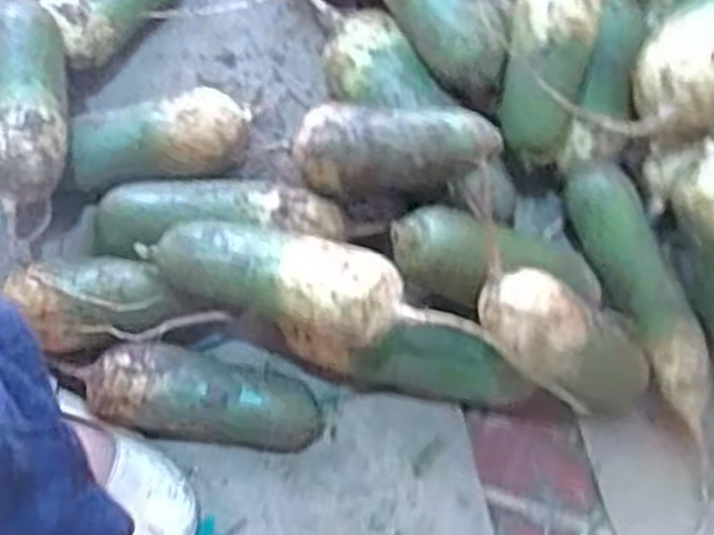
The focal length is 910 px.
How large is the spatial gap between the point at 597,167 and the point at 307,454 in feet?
0.972

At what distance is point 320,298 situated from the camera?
1.866ft

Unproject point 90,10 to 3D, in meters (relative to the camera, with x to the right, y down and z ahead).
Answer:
(-0.206, -0.199, 0.688)

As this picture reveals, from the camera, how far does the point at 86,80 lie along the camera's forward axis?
0.738 m

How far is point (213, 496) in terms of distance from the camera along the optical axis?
659 millimetres

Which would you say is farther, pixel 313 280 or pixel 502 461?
pixel 502 461

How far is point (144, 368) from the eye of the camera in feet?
2.053

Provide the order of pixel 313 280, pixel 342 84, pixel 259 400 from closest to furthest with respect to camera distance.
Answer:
pixel 313 280 → pixel 259 400 → pixel 342 84

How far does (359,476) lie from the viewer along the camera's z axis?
665 millimetres

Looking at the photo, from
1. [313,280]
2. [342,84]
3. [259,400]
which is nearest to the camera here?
[313,280]

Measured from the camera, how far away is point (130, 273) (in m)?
0.647

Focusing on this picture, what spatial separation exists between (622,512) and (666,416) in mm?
76

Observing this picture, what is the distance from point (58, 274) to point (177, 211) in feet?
0.309

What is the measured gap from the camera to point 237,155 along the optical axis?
2.247 ft

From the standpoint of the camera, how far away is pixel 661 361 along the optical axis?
0.665 metres

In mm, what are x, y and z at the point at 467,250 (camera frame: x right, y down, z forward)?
(71, -11, 596)

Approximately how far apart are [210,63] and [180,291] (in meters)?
0.221

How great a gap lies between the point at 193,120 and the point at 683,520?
45.5 cm

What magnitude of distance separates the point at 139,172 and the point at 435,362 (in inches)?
10.16

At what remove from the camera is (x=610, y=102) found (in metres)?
0.668

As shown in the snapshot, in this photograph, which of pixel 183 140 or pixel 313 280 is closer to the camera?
pixel 313 280

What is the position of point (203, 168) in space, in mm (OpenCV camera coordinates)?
(-116, -75, 680)

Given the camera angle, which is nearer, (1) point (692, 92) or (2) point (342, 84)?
(1) point (692, 92)
